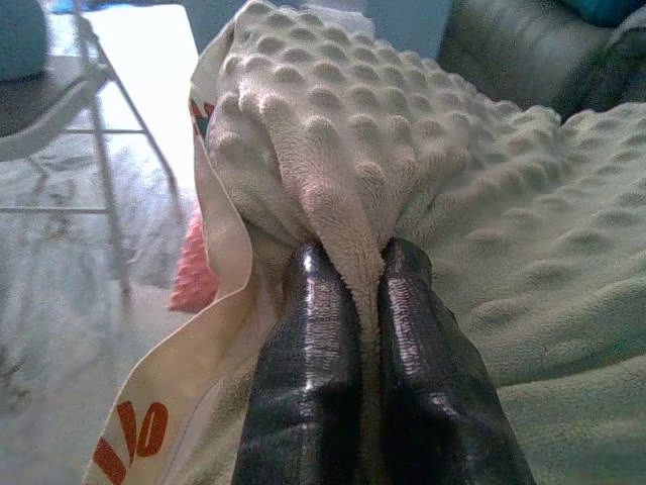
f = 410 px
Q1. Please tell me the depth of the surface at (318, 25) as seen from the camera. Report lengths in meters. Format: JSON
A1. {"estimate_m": 0.16}

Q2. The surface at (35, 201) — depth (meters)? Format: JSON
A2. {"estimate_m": 1.18}

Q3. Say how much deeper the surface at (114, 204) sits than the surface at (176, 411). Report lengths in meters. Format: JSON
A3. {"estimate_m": 0.84}

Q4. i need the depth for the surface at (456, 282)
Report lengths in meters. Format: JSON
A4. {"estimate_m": 0.10}

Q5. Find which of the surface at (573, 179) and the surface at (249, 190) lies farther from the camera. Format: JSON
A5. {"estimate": "surface at (573, 179)"}

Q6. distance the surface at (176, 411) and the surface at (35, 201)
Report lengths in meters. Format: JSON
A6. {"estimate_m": 1.36}

